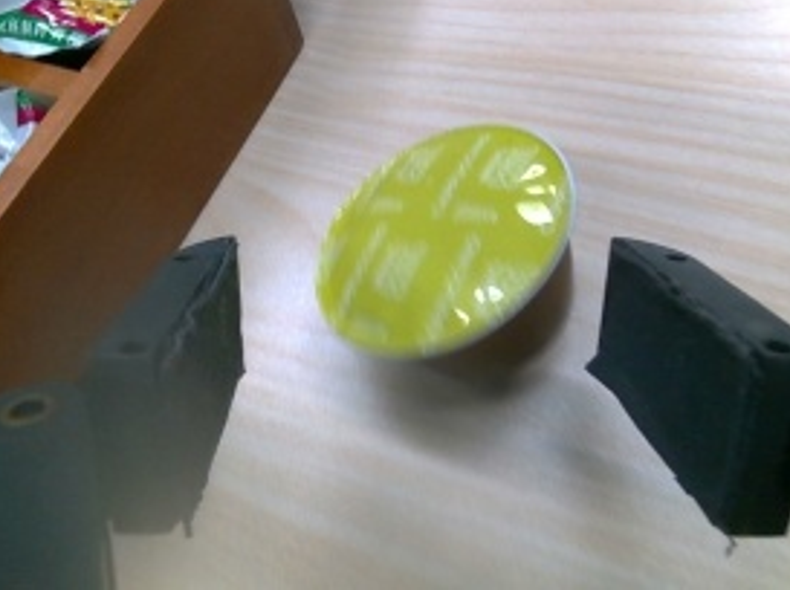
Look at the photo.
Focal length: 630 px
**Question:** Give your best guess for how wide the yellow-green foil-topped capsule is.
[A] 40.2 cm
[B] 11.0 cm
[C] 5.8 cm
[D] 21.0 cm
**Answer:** C

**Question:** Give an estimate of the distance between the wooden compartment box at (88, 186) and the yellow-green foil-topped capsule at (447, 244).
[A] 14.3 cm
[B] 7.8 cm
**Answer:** B

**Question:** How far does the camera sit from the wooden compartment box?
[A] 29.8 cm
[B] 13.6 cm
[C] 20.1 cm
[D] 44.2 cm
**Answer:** B

